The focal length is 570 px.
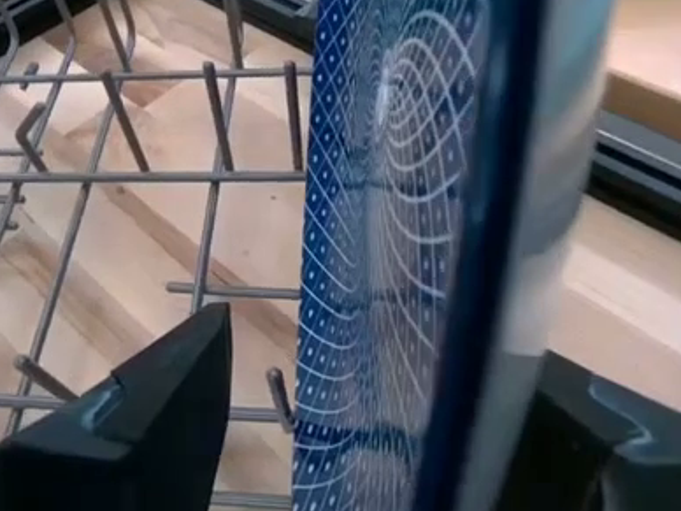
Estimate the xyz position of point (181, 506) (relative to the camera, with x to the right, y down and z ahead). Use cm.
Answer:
(-2.0, 3.2, 7.2)

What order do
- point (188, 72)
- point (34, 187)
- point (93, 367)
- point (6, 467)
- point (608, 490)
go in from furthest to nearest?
point (188, 72)
point (34, 187)
point (93, 367)
point (608, 490)
point (6, 467)

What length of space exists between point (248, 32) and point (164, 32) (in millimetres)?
56

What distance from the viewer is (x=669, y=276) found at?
0.259 meters

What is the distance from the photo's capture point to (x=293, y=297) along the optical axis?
0.245m

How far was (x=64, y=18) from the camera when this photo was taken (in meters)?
0.347

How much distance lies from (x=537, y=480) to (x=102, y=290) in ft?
0.712

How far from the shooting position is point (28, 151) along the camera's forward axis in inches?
11.26

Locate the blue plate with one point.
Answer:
(420, 222)

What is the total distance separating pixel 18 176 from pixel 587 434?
283mm

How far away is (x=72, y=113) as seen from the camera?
12.37 inches

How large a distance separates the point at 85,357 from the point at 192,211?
0.086m

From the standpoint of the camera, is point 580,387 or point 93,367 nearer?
point 580,387

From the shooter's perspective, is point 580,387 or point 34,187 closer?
point 580,387

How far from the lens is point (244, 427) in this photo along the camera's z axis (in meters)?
0.214

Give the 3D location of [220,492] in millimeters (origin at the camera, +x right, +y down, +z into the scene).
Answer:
(-43, 84, 199)

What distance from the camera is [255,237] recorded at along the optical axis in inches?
10.47

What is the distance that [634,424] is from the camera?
0.064 m
